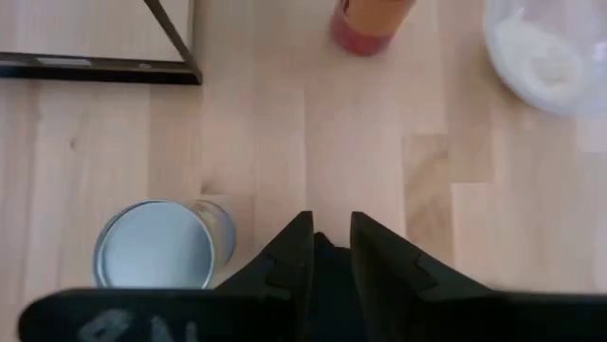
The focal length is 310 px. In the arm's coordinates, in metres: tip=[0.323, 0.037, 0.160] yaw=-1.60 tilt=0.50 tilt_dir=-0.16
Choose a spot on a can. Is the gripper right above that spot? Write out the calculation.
Can: at (367, 19)
Going straight down, the gripper lands at: (300, 216)
Offset right in the image: about 0.049 m
Offset up in the image: about 0.157 m
Image right, in the arm's axes = (cos(yaw), sin(yaw)) = (cos(-1.60), sin(-1.60)) = (-0.029, -1.000)
Image up, in the arm's axes = (-sin(yaw), cos(yaw)) = (1.000, -0.029)
Move = offset right * image right + offset up * image up = 0.049 * (-0.029, -1.000) + 0.157 * (1.000, -0.029) = (0.156, -0.054) m
Target = tip + move = (0.323, 0.037) + (0.156, -0.054) = (0.479, -0.017) m
Distance to move = sqrt(0.156^2 + (-0.054)^2) = 0.165 m
Lined up (within 0.02 m)? 0.165 >= 0.02, so no
